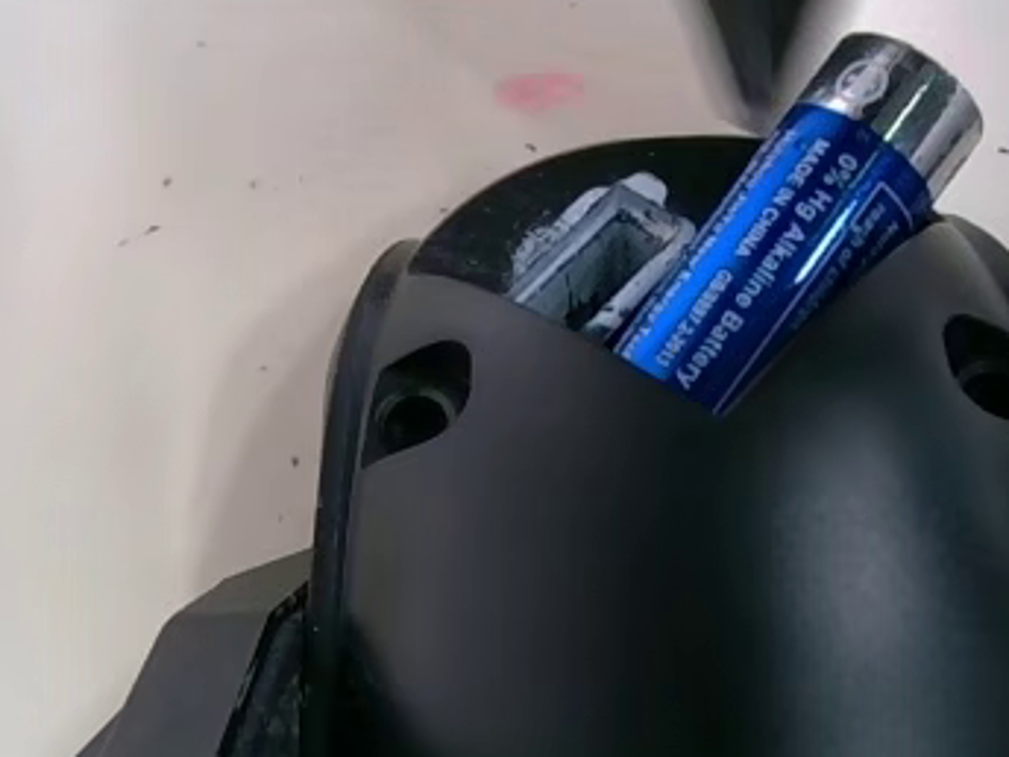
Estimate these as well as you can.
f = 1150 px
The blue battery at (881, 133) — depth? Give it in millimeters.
Its depth is about 85 mm.
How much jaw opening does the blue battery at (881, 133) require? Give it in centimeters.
The blue battery at (881, 133): about 1.2 cm.
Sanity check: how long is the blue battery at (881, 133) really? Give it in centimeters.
Roughly 3.2 cm at its longest.
